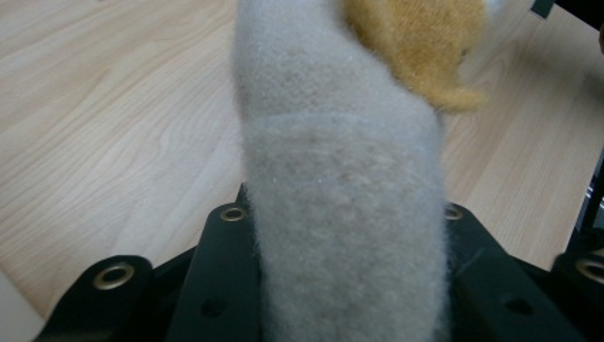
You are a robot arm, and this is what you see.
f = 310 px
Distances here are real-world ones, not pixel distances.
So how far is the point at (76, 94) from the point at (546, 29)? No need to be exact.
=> Just about 18 inches.
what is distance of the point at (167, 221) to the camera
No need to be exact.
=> I'd say 8 inches.
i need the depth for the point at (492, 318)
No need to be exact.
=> That's 2 inches.
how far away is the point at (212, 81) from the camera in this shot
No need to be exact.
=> Depth: 10 inches.
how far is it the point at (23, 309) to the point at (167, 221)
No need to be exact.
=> Somewhere around 3 inches.
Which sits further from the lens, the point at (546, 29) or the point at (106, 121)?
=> The point at (546, 29) is the farther one.
